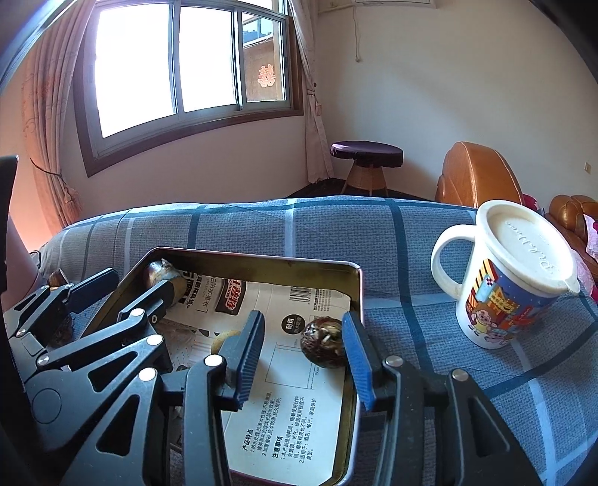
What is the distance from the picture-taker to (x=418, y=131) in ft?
5.578

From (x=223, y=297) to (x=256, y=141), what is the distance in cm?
165.0

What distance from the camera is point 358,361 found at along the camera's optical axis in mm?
80

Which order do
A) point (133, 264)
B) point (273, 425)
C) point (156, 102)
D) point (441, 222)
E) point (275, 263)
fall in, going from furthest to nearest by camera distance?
point (156, 102), point (133, 264), point (441, 222), point (275, 263), point (273, 425)

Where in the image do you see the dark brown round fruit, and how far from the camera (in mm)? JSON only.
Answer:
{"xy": [323, 342], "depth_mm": 131}

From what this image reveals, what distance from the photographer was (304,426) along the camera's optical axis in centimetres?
11.4

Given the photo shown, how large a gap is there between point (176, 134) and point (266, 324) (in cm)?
130.8

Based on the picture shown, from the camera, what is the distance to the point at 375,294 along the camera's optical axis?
0.200 meters

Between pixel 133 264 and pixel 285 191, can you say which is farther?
pixel 285 191

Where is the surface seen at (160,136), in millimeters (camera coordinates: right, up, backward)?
(-760, 650, -939)

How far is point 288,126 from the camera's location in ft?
5.847

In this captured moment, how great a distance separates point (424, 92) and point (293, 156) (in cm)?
140.6

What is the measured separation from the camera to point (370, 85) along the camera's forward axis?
165.4cm

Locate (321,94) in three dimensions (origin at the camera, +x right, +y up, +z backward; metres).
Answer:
(0.204, 1.647, -1.886)

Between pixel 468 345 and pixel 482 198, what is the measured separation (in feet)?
2.773

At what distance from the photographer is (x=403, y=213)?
20.9cm

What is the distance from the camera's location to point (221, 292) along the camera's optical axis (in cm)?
20.4

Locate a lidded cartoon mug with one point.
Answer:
(511, 276)
